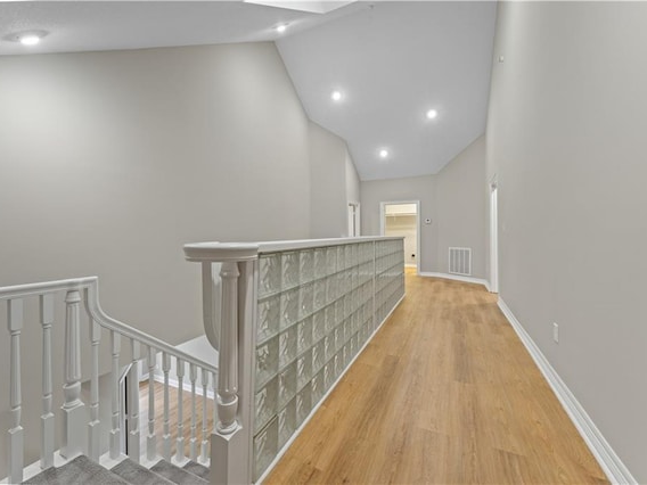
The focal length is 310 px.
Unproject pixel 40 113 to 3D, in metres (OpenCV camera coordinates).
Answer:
(-2.30, -1.05, 2.47)

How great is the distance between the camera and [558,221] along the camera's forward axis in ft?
6.19

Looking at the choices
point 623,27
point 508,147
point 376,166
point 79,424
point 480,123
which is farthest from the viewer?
point 376,166

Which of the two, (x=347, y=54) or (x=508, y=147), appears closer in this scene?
(x=508, y=147)

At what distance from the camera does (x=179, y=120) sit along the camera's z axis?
3.43 metres

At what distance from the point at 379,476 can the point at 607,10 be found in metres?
2.17

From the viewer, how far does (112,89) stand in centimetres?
284

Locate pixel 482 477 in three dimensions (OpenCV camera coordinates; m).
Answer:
(0.65, 0.96, 1.25)

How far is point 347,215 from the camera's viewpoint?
7012 millimetres

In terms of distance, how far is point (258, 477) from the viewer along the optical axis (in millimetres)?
1236

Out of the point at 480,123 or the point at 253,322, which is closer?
the point at 253,322

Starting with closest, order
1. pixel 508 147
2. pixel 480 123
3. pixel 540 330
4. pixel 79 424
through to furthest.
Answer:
pixel 79 424 < pixel 540 330 < pixel 508 147 < pixel 480 123

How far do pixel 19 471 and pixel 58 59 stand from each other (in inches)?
117

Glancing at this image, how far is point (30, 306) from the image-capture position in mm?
2387

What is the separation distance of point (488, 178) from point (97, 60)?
5.82 m

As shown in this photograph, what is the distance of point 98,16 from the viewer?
7.44 ft

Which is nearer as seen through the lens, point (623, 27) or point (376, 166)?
point (623, 27)

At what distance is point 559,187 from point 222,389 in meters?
2.14

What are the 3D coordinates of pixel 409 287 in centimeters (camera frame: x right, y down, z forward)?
(169, 89, 602)

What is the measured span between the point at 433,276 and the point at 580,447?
6.35 meters

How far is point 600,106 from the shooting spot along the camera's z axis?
4.44ft

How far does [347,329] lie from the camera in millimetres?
2290

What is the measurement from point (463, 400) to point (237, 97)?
4458 mm
